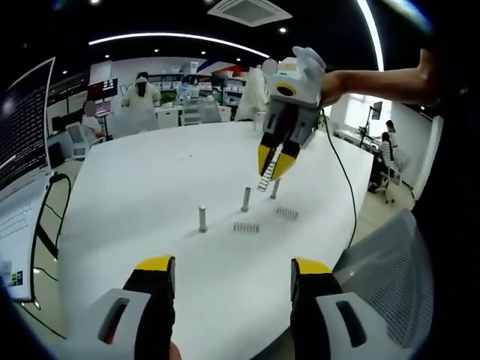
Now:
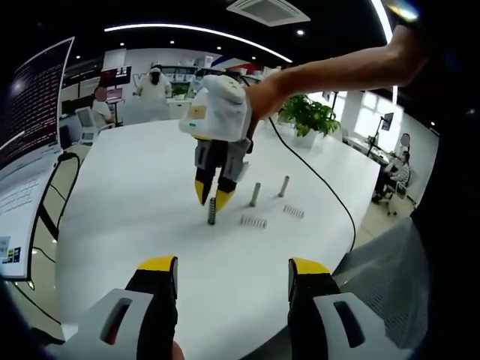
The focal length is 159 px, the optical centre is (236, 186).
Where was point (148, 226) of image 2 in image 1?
[142, 240]
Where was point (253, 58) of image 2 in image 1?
[238, 59]
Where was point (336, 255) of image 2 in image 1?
[334, 252]
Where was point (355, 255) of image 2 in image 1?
[354, 251]
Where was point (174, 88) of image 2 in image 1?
[162, 96]
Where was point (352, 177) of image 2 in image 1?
[345, 170]
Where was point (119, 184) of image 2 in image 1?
[112, 200]
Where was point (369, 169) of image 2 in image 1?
[362, 161]
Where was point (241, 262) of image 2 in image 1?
[236, 269]
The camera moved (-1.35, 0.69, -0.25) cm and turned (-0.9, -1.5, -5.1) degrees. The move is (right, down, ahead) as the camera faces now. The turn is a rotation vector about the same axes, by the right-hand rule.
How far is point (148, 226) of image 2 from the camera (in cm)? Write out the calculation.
Same point in image 1: (142, 240)
Lens distortion: too large to triangulate
Depth by eye ≈ 26.2 cm
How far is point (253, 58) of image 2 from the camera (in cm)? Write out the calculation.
Same point in image 1: (238, 59)
Lens distortion: too large to triangulate
Depth by eye ≈ 471.1 cm
